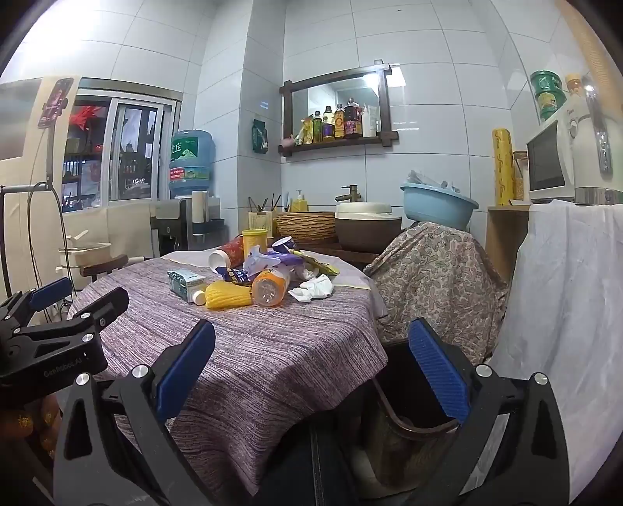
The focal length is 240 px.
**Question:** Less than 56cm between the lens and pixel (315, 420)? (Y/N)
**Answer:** Y

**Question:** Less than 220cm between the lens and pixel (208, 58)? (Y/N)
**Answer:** Y

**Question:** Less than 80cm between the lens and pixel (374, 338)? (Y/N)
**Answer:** Y

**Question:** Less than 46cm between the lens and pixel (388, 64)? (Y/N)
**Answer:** N

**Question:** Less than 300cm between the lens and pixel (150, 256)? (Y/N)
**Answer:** Y

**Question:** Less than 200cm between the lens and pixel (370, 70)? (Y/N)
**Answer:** Y

